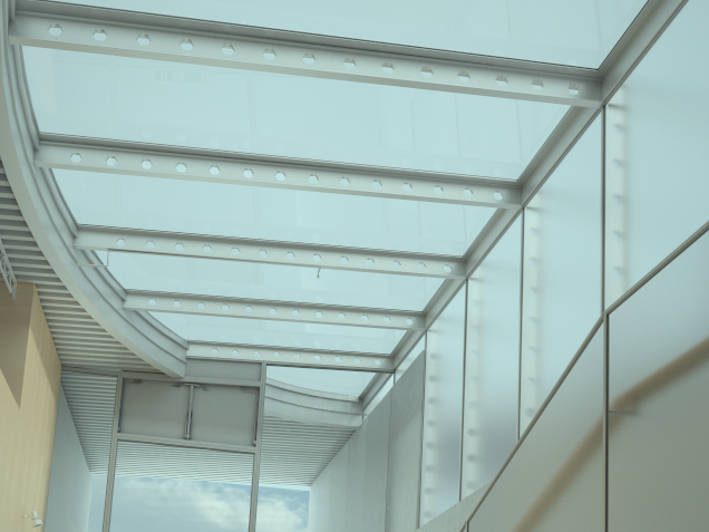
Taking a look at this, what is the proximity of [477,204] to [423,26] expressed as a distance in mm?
2369

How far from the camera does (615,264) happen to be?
24.1 ft

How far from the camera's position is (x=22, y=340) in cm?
1032

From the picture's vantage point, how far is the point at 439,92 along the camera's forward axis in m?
8.40

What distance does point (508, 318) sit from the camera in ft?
31.3

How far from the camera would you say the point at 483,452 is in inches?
377

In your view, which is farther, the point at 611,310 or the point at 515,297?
the point at 515,297

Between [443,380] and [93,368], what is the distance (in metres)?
5.06

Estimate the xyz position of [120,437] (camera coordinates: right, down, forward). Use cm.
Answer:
(-323, 230, 1299)

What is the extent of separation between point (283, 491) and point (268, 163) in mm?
5548

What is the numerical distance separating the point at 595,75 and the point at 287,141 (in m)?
2.65

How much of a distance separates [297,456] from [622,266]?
728cm

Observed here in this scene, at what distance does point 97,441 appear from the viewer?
12.9 m

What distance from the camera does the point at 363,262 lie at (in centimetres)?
1104

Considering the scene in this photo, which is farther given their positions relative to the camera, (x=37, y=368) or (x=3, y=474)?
(x=37, y=368)

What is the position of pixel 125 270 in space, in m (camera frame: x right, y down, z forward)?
(-2.68, 0.07, 11.54)

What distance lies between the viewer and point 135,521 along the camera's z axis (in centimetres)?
1255

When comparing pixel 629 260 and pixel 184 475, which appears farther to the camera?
pixel 184 475

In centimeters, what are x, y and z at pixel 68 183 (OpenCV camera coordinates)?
(-274, -74, 966)

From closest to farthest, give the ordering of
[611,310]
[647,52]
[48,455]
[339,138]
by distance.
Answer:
1. [611,310]
2. [647,52]
3. [339,138]
4. [48,455]

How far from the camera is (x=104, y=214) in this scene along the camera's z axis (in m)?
10.3

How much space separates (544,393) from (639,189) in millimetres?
1929

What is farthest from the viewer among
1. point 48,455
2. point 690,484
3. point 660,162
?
point 48,455
